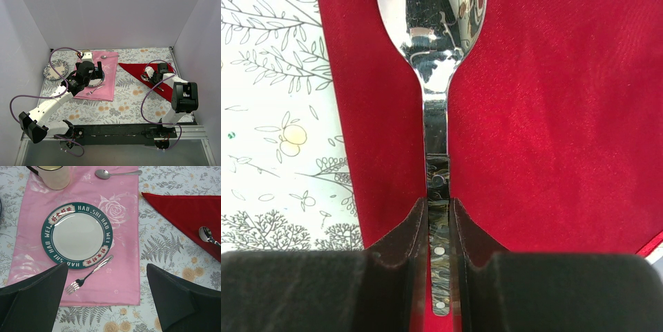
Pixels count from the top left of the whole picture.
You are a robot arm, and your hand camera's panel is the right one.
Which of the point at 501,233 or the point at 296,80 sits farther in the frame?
the point at 501,233

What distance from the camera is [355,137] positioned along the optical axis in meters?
0.131

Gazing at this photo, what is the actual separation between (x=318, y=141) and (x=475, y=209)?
96 millimetres

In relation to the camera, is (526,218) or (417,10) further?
(526,218)

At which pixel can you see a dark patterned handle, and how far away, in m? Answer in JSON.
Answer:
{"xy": [439, 270], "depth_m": 0.157}

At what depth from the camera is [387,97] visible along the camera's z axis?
0.414 ft

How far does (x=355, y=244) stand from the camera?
16.0 centimetres

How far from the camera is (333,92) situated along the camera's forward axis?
122 mm

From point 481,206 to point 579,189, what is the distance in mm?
70

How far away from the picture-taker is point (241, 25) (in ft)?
0.341

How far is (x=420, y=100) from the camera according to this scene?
131 mm

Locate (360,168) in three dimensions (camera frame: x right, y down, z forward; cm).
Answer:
(-4.2, 0.0, 13.9)

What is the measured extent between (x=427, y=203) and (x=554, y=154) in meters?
0.085

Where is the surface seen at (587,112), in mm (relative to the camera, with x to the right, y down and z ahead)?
(85, -33, 156)

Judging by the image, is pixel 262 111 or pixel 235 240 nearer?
pixel 262 111

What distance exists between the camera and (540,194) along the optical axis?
6.91 inches

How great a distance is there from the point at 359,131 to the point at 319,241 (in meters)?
0.071

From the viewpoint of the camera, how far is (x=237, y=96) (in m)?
0.114
